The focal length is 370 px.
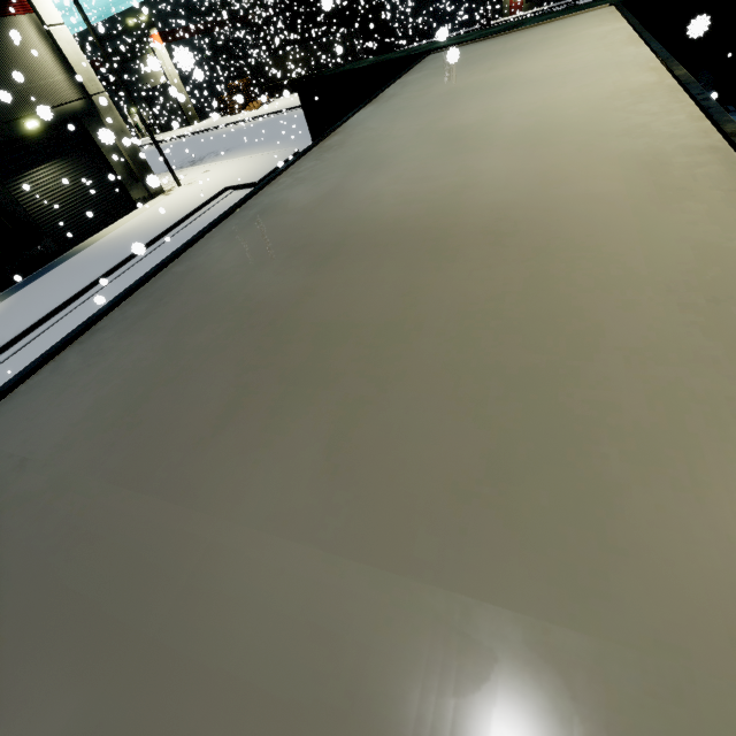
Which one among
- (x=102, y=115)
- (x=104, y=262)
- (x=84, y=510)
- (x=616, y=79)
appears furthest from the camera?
(x=102, y=115)

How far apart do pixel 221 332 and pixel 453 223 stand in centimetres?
108

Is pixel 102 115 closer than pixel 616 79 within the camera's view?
No

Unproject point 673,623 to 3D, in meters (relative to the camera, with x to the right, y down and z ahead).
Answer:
(0.45, 0.38, 0.54)

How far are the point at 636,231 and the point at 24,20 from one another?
82.9ft

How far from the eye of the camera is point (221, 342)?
138cm

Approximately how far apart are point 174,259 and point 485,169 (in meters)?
1.80

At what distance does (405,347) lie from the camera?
1.11m

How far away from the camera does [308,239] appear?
73.5 inches

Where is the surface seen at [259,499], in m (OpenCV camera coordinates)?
(-0.25, 0.31, 0.86)

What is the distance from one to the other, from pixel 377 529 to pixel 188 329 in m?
1.19

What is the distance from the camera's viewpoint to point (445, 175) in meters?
2.04

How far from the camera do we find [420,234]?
1.62 m

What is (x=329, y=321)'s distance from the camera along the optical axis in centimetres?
131

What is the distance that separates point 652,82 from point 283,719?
350 cm

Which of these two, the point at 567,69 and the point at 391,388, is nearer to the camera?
the point at 391,388

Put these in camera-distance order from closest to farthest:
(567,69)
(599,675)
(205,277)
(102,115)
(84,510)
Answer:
1. (599,675)
2. (84,510)
3. (205,277)
4. (567,69)
5. (102,115)

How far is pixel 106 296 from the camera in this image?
12922 millimetres

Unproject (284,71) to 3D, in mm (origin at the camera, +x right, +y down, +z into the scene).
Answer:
(-10068, -35758, 44438)

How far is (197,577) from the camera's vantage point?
762 millimetres

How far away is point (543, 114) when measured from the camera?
2.39 meters

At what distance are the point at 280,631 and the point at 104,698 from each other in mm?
328

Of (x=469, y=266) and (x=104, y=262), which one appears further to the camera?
(x=104, y=262)
